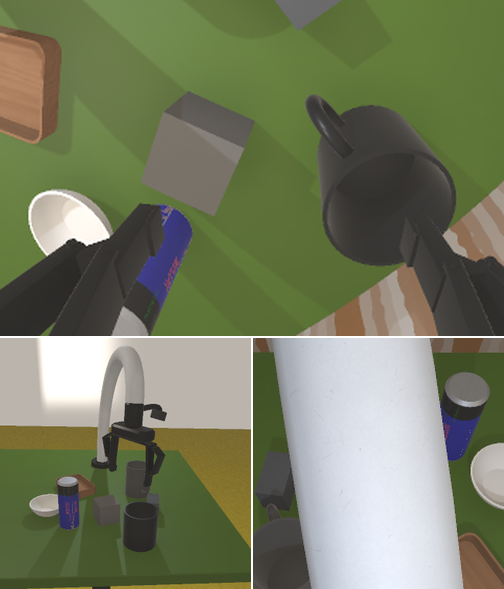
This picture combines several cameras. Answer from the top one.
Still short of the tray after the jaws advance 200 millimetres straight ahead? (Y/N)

N.

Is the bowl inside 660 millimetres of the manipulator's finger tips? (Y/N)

Y.

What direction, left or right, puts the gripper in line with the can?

Left.

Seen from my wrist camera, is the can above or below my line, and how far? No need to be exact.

87 millimetres down.

